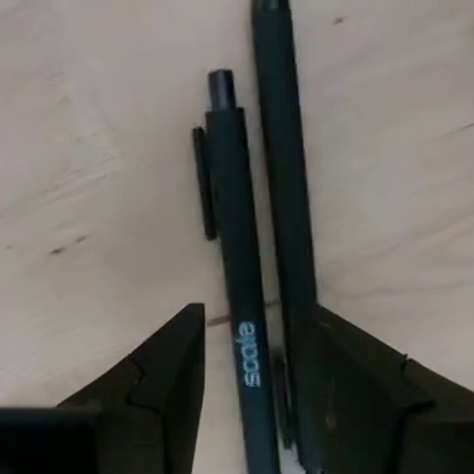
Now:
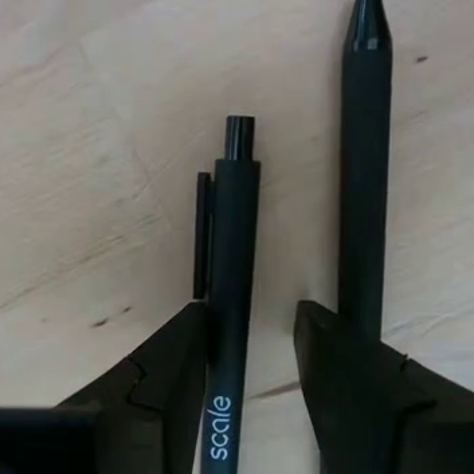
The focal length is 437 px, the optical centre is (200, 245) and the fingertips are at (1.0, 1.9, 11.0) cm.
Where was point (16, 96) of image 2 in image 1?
out of view
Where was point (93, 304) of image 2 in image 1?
[53, 232]
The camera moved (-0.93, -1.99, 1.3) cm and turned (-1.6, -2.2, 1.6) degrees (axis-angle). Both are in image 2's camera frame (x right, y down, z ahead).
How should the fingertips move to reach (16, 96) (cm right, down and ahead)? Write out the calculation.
In image 1: out of view, so can't triangulate
Depth ≈ 9.3 cm
Right of the camera = (x − centre x) × depth ÷ focal length = (16 − 200) × 9.3 ÷ 437 = -3.9 cm
Down from the camera = (y − centre y) × depth ÷ focal length = (96 − 245) × 9.3 ÷ 437 = -3.2 cm
Offset = (right, down, depth) − fingertips = (-3.9, -3.2, 9.3) − (1.0, 1.9, 11.0) = (-4.9, -5.1, -1.7) cm
Between the fingers? no
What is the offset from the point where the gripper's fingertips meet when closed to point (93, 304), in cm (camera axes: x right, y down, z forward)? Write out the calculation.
In image 1: (53, 232)
Lens distortion: small
With the camera's turn undone = (53, 232) rotated by (1.6, 2.2, -1.6) degrees = (71, 224)
Disparity in y = 224 − 304 = -80 px
Pixels from centre = 224 − 245 = -21 px
Depth = (focal length × move down − pixels from centre × move ahead) ÷ disparity = (437 × (-1.99) − (-21) × 1.3) ÷ (-80) = (-869.63 − (-27.3)) ÷ (-80) = -842.33 ÷ (-80) = 10.5 cm
Right of the camera = (x − centre x) × depth ÷ focal length = (93 − 200) × 10.5 ÷ 437 = -2.6 cm
Down from the camera = (y − centre y) × depth ÷ focal length = (304 − 245) × 10.5 ÷ 437 = 1.4 cm
Offset = (right, down, depth) − fingertips = (-2.6, 1.4, 10.5) − (1.0, 1.9, 11.0) = (-3.6, -0.5, -0.5) cm
Between the fingers? maybe
